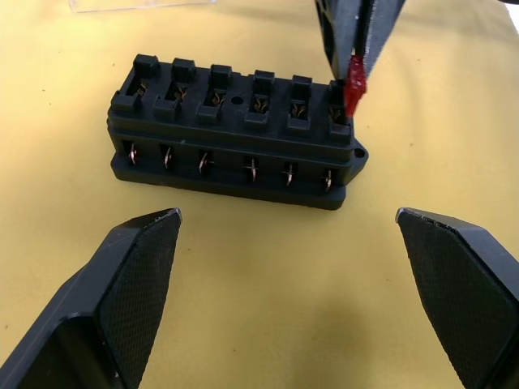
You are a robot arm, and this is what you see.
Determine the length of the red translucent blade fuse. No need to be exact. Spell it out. Two centimetres
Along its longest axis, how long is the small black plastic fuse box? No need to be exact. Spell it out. Eleven centimetres
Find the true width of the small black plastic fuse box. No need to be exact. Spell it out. Five centimetres
